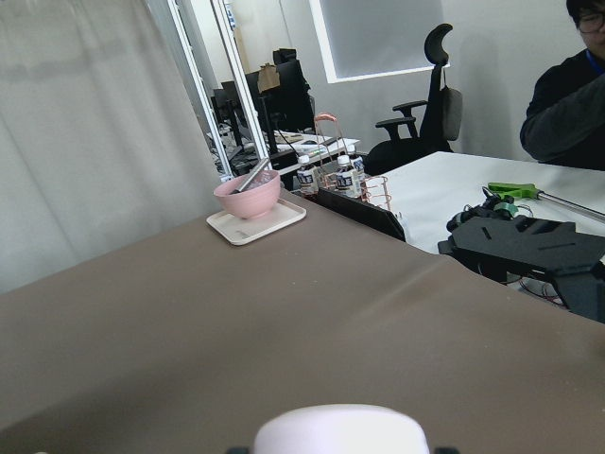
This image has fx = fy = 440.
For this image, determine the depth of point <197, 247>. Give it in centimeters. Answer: 118.1 cm.
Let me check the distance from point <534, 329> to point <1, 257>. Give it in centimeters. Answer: Somewhere around 190.9 cm.
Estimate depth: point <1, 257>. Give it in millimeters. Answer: It's about 1739 mm away.
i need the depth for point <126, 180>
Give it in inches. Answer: That's 74.8 in.
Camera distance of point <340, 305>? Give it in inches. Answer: About 28.9 in.
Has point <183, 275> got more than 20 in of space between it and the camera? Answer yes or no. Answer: yes
